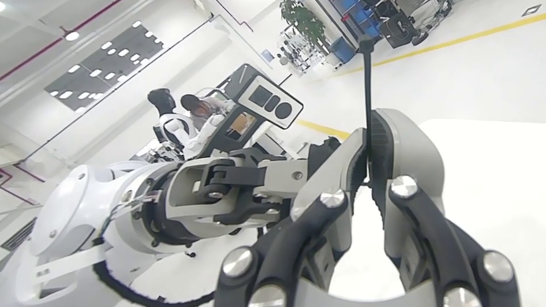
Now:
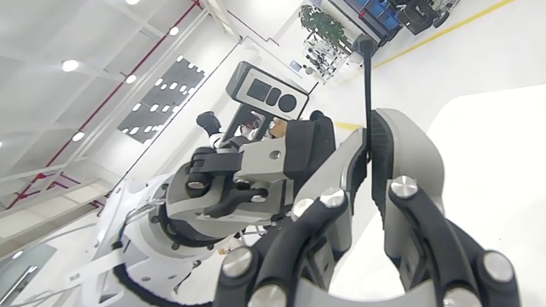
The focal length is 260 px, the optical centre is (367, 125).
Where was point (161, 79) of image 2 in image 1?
[110, 43]
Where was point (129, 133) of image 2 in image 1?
[59, 96]
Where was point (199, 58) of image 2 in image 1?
[159, 28]
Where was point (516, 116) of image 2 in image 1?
[483, 146]
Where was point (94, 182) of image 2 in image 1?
[2, 147]
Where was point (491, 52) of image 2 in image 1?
[461, 78]
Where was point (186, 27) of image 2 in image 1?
out of view
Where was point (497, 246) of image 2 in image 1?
hidden
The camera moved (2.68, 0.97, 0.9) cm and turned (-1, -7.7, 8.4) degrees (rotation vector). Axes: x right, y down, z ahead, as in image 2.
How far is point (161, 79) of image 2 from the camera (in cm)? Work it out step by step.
In image 1: (110, 43)
Lens distortion: small
With the camera's turn undone = (110, 43) rotated by (1, 7.7, -8.4) degrees = (162, 79)
Parallax in x = 162 - 161 = 1 px, too small to triangulate
Depth ≈ 715.7 cm
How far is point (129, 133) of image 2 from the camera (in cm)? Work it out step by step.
In image 1: (59, 96)
Lens distortion: small
With the camera's turn undone = (59, 96) rotated by (1, 7.7, -8.4) degrees = (131, 133)
Parallax in x = 131 - 129 = 2 px, too small to triangulate
Depth ≈ 690.1 cm
